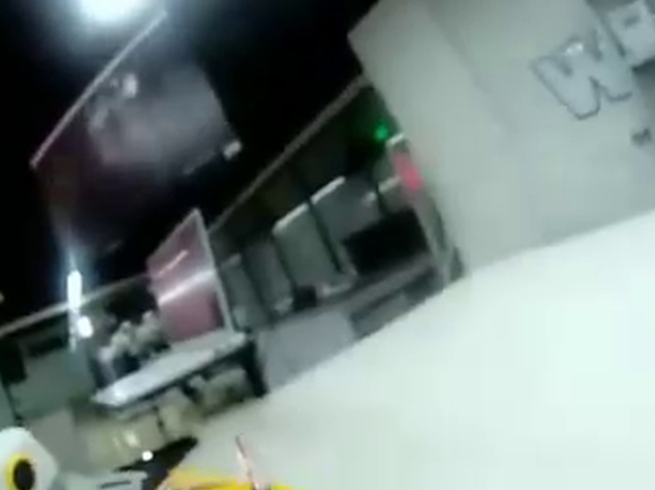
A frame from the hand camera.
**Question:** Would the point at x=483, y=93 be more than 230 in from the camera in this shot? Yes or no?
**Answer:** No.

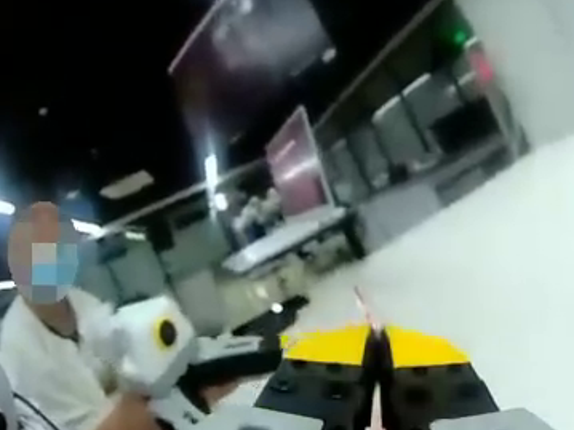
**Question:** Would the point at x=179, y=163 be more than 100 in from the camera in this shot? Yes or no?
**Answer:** Yes.

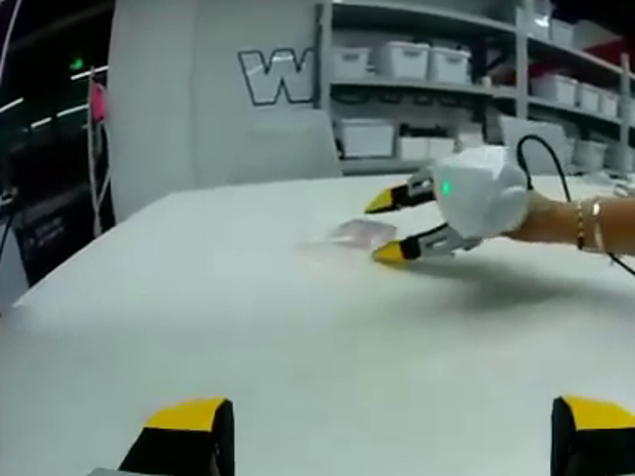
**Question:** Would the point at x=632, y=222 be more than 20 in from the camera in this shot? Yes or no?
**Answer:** No.

